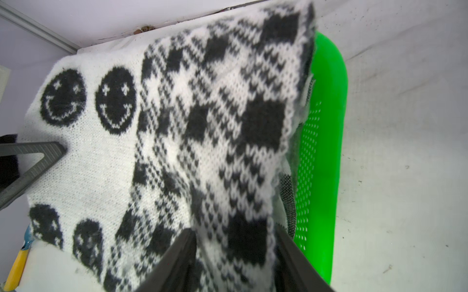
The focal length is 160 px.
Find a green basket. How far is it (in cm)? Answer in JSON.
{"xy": [322, 130], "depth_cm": 14.0}
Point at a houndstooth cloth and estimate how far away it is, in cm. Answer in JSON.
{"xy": [169, 117], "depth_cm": 11.6}
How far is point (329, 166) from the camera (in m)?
0.131
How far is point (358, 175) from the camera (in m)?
0.200
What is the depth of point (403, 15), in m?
0.207
